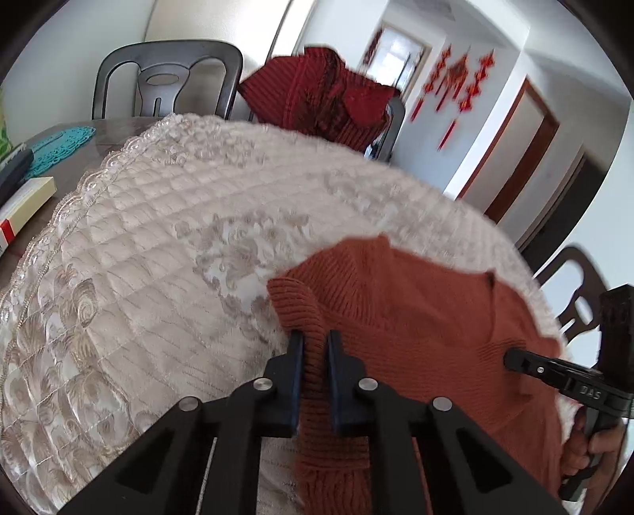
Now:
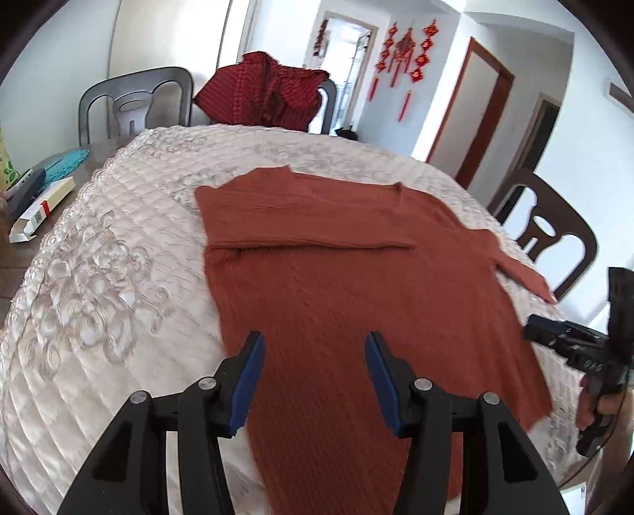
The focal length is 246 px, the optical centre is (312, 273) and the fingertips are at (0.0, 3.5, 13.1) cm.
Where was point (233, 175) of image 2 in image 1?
[305, 238]
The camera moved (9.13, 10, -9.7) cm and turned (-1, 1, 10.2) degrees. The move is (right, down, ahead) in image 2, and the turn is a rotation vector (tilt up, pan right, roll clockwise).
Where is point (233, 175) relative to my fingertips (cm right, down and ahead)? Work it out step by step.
In image 1: (305, 238)
Lens distortion: too large to triangulate
Depth ≈ 30.6 cm
Right of the camera ≈ -10.9 cm
Down from the camera ≈ -13.5 cm
From the fingertips = (right, down, depth) - fingertips = (-10.9, -13.5, 30.6) - (0.0, 3.5, 13.1) = (-10.9, -17.0, 17.5) cm
Between the fingers? no
